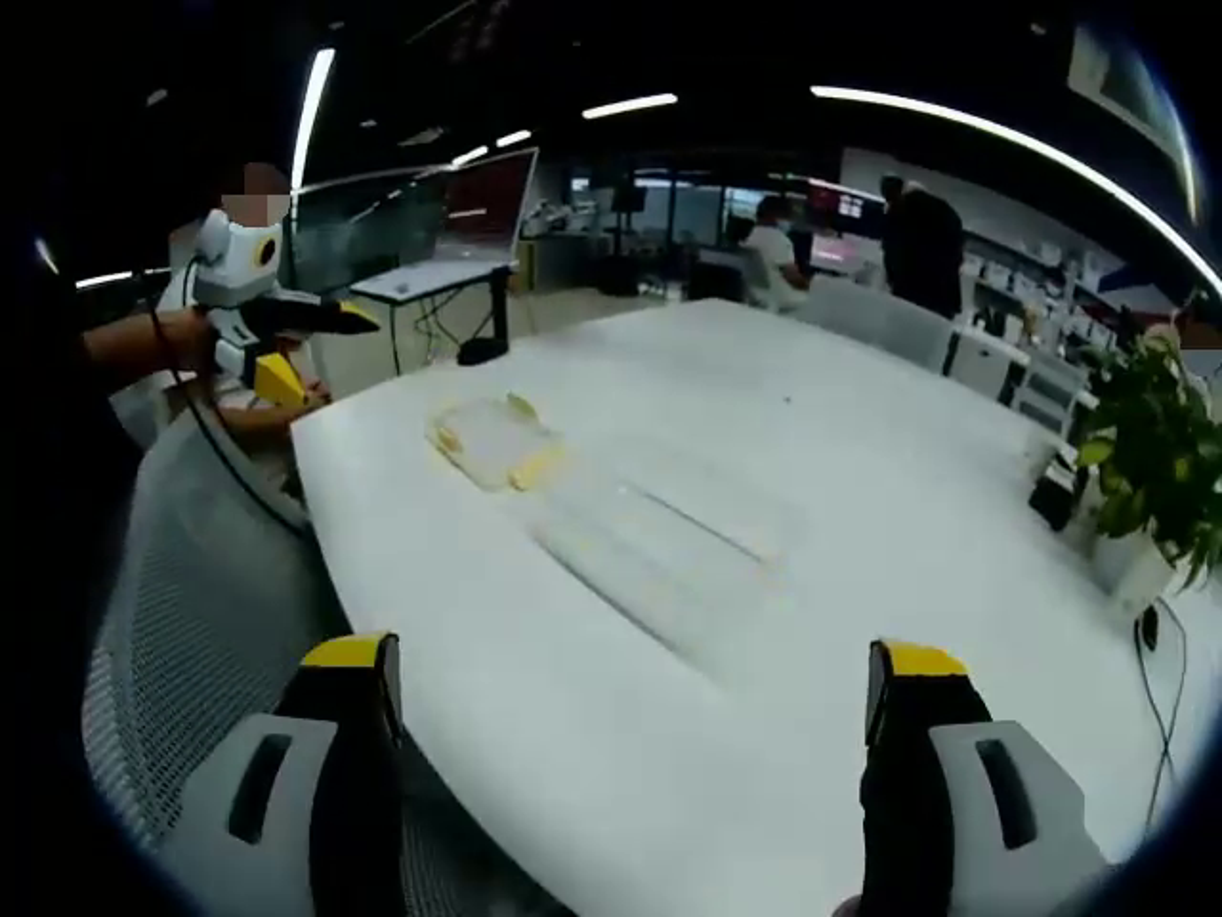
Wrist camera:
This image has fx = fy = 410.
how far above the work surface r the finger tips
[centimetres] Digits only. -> 11.4
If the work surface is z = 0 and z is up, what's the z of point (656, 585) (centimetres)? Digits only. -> 0.0
